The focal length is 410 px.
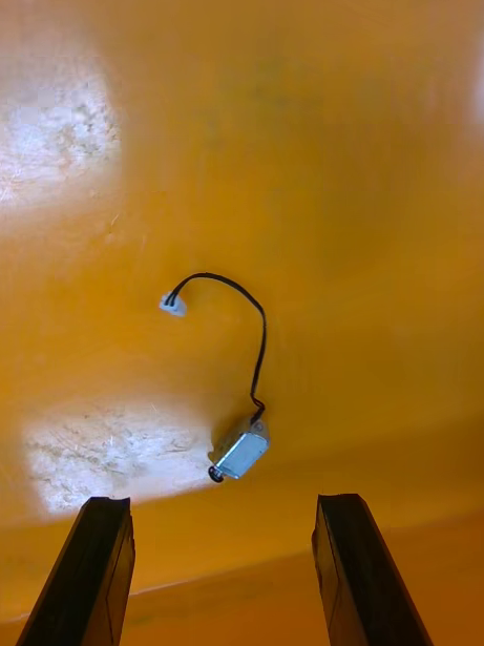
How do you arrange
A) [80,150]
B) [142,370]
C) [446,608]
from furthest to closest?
[446,608]
[142,370]
[80,150]

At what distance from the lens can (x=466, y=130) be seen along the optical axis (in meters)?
0.123

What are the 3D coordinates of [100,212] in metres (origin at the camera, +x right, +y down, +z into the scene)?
(-0.041, -0.032, 0.118)

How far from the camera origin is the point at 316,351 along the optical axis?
0.476ft

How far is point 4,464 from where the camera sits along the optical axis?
0.482 feet

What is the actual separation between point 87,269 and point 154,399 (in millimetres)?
51

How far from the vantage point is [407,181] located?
126 mm

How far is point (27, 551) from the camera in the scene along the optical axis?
16.5 centimetres

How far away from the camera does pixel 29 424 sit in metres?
0.142

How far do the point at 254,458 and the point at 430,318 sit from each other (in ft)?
0.260

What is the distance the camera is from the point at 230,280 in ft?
0.428

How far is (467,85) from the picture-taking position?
0.387ft

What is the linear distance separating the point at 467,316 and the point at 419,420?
1.76 inches

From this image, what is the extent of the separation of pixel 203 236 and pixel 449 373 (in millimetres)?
105

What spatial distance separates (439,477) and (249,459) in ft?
0.287

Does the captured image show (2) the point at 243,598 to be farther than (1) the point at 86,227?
Yes

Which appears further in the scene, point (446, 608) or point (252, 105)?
point (446, 608)

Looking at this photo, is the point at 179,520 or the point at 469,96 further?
the point at 179,520

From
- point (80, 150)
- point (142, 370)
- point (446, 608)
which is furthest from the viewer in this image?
point (446, 608)

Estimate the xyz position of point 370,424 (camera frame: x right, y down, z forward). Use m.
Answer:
(0.049, 0.039, 0.161)

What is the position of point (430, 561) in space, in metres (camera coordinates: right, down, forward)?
(0.080, 0.101, 0.177)

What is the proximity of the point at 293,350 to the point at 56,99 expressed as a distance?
10.3 cm

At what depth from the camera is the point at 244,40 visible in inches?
4.19
